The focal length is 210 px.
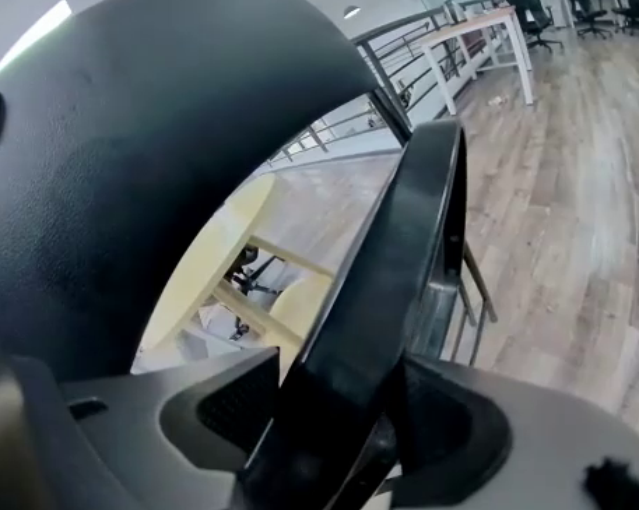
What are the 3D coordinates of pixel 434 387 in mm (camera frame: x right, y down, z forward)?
(42, 51, 66)

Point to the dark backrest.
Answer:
[151,168]

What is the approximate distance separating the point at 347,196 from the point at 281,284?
91.4 centimetres

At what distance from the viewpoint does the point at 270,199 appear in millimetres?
427

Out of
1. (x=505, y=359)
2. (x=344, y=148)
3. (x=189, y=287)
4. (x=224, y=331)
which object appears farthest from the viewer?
(x=344, y=148)

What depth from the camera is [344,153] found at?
2.300 meters

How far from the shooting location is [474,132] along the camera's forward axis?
3.900 feet

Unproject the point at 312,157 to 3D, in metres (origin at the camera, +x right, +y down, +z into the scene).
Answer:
(-0.120, -1.473, 2.987)

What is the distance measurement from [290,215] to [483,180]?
183.8cm

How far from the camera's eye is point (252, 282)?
152.5cm

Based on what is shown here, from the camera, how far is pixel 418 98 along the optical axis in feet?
5.405

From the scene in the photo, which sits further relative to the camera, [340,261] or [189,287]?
[340,261]

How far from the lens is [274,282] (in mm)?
1635

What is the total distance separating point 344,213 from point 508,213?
1.110 metres

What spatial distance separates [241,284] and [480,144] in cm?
198.9

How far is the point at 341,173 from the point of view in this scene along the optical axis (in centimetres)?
214.5

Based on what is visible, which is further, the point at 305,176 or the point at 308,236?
the point at 305,176

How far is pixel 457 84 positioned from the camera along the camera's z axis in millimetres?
1694
